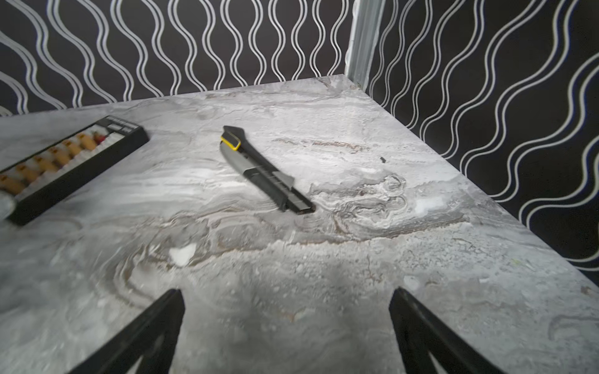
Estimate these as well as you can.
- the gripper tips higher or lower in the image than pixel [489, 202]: lower
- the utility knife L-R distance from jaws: 2.8 cm left
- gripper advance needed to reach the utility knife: 13.7 cm
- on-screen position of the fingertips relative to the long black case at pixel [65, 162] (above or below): below
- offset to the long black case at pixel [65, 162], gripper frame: 24.0 cm left, 0.8 cm up, 14.3 cm forward
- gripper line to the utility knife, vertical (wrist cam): 0.4 cm up
